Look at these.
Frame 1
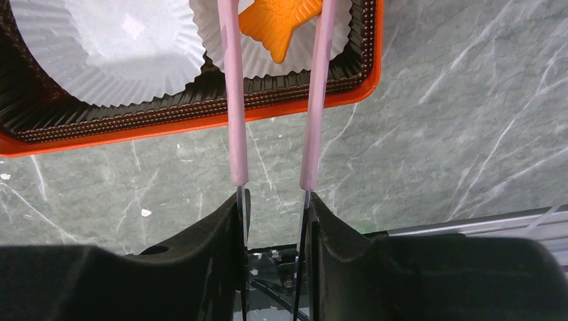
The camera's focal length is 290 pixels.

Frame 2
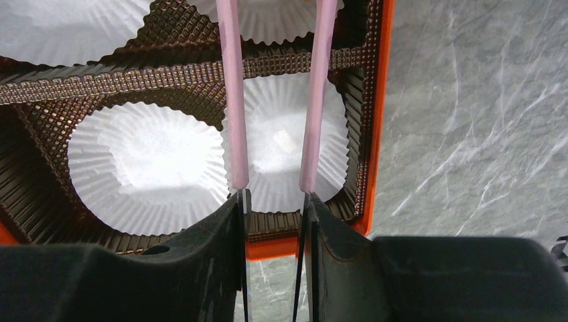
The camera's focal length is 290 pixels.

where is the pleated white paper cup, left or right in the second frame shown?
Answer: left
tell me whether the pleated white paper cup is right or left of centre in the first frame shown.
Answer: left
